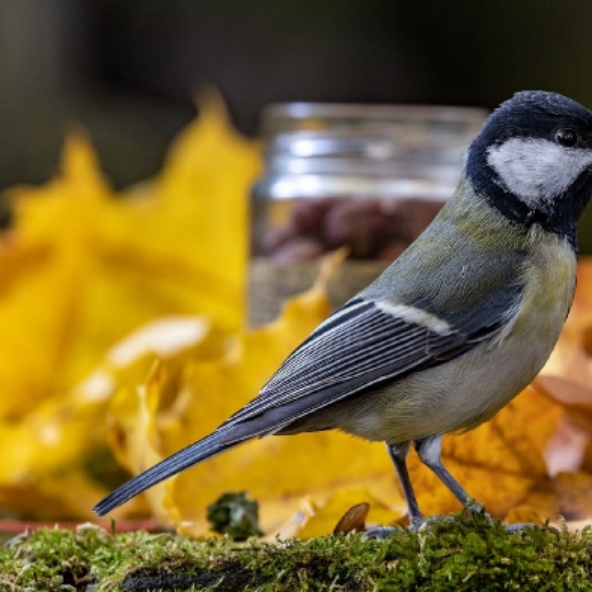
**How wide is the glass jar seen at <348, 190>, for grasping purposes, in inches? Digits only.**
2.3

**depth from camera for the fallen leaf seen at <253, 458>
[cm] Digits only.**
38.0

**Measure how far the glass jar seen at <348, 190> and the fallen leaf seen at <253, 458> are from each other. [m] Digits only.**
0.129

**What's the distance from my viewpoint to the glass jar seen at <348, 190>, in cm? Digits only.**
48.8

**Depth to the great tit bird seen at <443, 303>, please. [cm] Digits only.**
34.3

